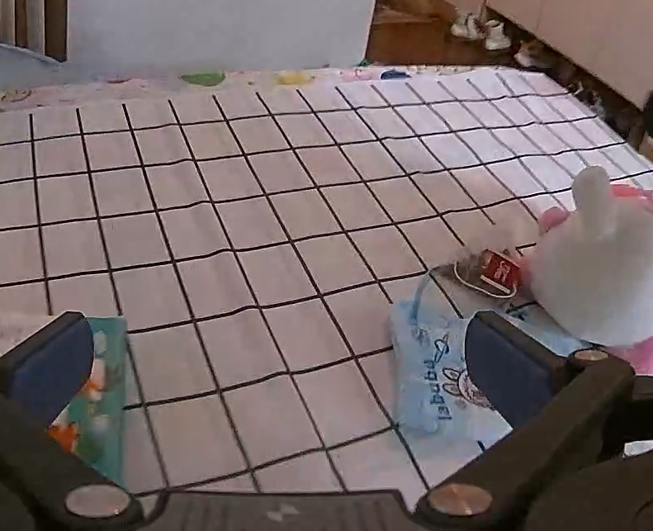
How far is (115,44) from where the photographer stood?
1.12 m

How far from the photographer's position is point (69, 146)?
1.365 ft

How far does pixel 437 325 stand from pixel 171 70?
1.05 meters

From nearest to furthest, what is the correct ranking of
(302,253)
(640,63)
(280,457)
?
(280,457) < (302,253) < (640,63)

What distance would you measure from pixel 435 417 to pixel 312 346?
77 millimetres

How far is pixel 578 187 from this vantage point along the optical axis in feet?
1.03

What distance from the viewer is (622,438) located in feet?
0.29

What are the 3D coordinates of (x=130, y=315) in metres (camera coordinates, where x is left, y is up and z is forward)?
(0.105, -0.029, 0.325)

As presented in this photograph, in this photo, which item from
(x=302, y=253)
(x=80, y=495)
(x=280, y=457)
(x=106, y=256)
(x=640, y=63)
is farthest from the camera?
(x=640, y=63)

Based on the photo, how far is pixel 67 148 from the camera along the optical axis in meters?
0.41

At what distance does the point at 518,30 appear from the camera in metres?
2.58

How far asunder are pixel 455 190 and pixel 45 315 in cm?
30.4

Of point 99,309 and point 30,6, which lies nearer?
point 99,309

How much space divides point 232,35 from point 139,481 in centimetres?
114.5

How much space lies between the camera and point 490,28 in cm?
253.6

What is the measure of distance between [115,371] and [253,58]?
1.14 metres

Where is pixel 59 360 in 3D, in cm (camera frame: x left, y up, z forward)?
(5.5, -2.1, 12.0)

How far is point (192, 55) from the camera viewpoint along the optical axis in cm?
122.4

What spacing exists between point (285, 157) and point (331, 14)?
3.249 feet

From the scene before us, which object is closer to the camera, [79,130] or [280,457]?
[280,457]

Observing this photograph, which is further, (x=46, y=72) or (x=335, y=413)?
(x=46, y=72)

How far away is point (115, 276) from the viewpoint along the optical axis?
1.124 feet

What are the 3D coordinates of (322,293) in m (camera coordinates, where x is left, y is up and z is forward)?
(0.002, -0.017, 0.364)
